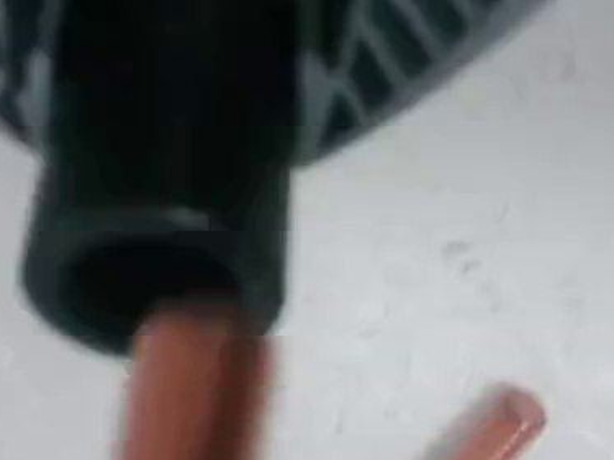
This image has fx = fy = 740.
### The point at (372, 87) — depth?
7.7 cm

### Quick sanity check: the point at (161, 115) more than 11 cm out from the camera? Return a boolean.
false

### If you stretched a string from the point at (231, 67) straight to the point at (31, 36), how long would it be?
2.0 cm

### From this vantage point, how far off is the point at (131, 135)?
7.0 cm

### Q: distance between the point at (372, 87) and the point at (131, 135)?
2.4 cm

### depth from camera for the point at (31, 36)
7.6 cm

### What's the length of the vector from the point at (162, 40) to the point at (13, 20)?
1.4 cm

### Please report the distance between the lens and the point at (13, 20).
7.4 cm

